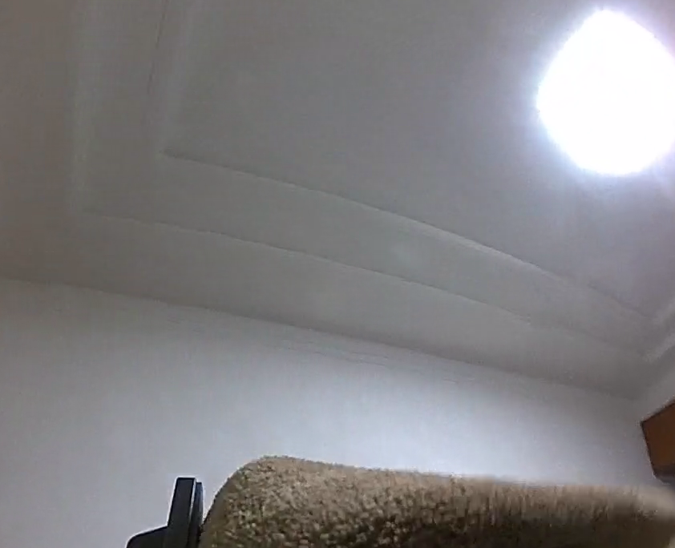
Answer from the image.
<question>Depth comparison between the point at (208,7) and the point at (109,449): which is farther?</question>
<answer>the point at (109,449)</answer>
<question>Depth comparison between the point at (230,90) and the point at (100,46): which is farther?</question>
<answer>the point at (230,90)</answer>
<question>Depth comparison between the point at (517,86) and the point at (324,353): which is farther?</question>
<answer>the point at (324,353)</answer>
<question>How far does the point at (638,247) lie from the point of view of this shot?</question>
<answer>7.8 ft</answer>
<question>If you measured straight from the point at (109,449) to the point at (517,86) with a ruler, what would you get?</question>
<answer>6.8 ft</answer>
